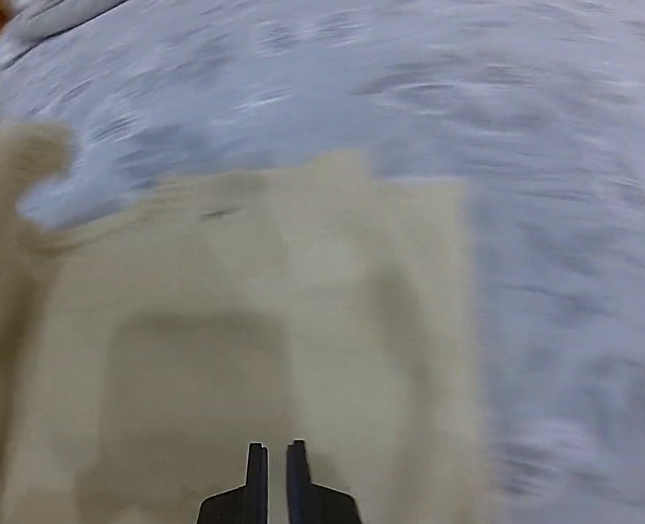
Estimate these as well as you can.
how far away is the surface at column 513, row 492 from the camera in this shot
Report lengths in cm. About 18.6 cm.
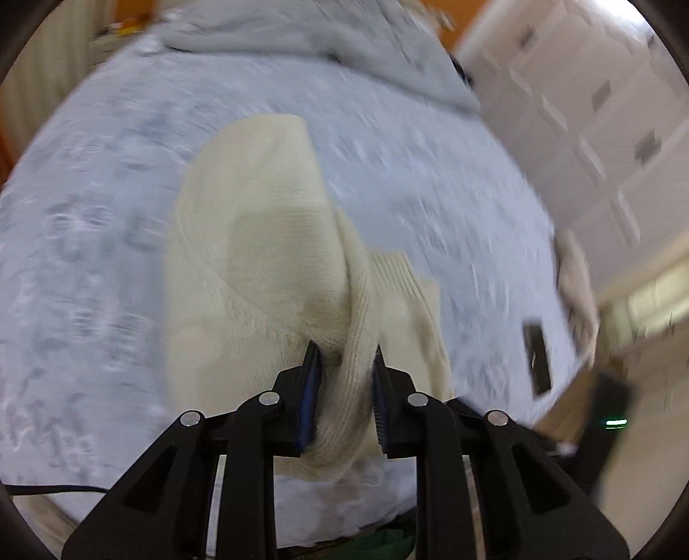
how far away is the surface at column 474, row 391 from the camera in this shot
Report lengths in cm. About 34.2 cm.
